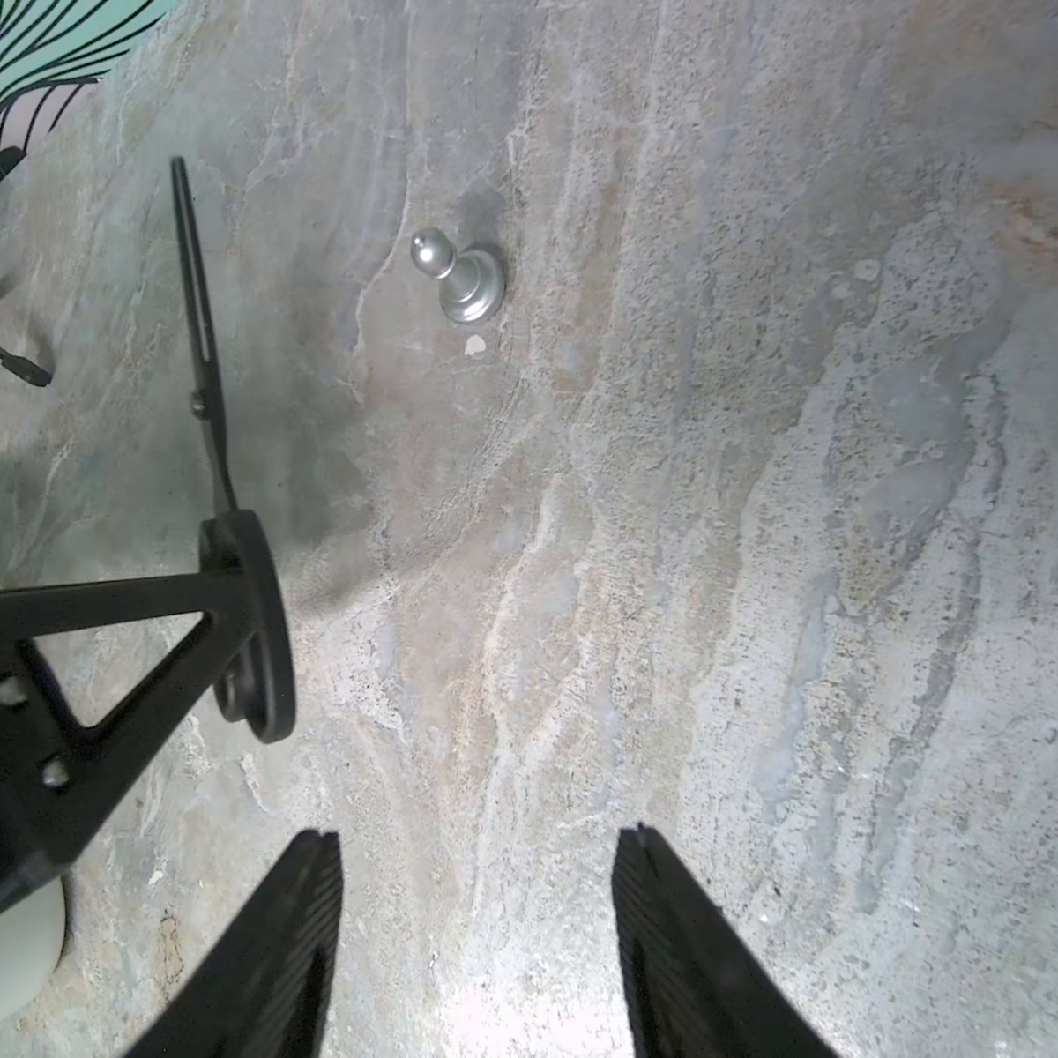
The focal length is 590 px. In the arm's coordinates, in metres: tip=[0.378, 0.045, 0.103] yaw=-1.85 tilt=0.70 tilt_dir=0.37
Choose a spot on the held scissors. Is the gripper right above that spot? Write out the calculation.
Held scissors: pixel (268, 636)
Spot straight below the gripper: (619, 718)
Offset right in the image ≈ -0.097 m
Offset up in the image ≈ 0.023 m
Image right, in the arm's axes = (cos(yaw), sin(yaw)) = (cos(-1.85), sin(-1.85)) = (-0.276, -0.961)
Image up, in the arm's axes = (-sin(yaw), cos(yaw)) = (0.961, -0.276)
Move = offset right · image right + offset up · image up = -0.097 · (-0.276, -0.961) + 0.023 · (0.961, -0.276) = (0.049, 0.087) m
Target = tip + move = (0.378, 0.045) + (0.049, 0.087) = (0.427, 0.132) m
Distance to move = √(0.049² + 0.087²) = 0.100 m
Lined up (within 0.02 m)? 0.100 ≥ 0.02, so no
